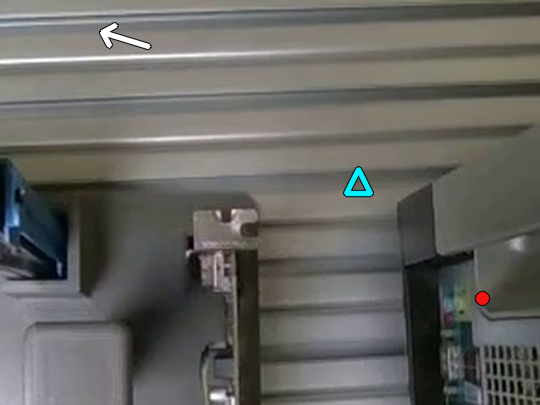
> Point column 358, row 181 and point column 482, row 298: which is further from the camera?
Point column 358, row 181
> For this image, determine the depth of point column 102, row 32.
About 36.0cm
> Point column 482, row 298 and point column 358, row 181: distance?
About 9.2cm
